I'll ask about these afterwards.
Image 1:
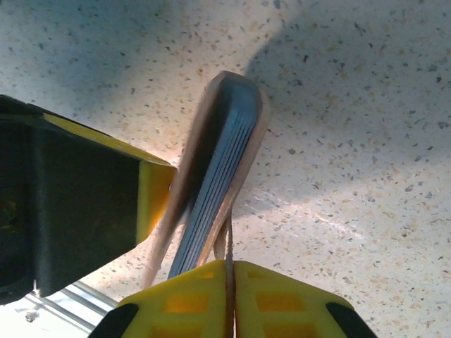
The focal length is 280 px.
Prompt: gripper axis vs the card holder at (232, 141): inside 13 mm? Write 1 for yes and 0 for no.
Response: 0

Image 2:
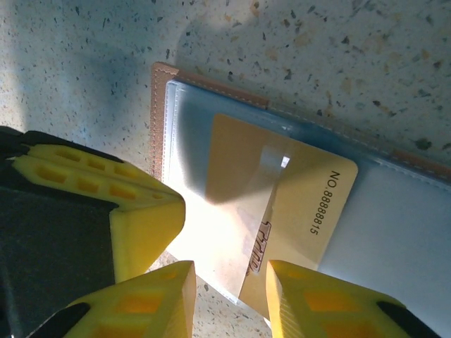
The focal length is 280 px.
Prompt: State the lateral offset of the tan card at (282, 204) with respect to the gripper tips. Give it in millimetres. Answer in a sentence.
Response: The lateral offset of the tan card at (282, 204) from the gripper fingertips is 19 mm to the right.

